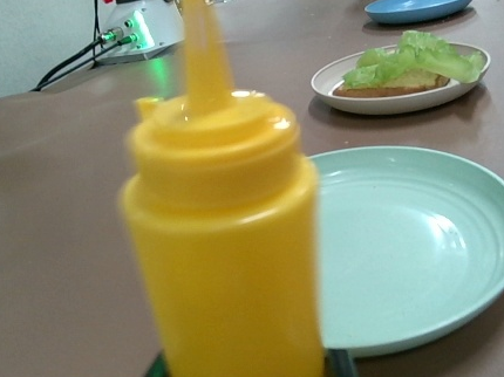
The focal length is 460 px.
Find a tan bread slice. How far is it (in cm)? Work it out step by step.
Location: (417, 81)
Edge pixels: (336, 95), (444, 76)
Apparent span = √((444 − 336)² + (95 − 76)²) = 110 px
Actual span ≈ 11.6 cm
Distance = focal length × actual span ÷ apparent span = 460 × 11.6 ÷ 110 = 48.5 cm
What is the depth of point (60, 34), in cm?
122.2
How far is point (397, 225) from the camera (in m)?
0.30
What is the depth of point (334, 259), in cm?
28.3
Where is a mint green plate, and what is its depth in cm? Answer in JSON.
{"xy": [424, 231], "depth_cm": 28.9}
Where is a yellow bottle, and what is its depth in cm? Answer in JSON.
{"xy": [219, 198], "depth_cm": 9.7}
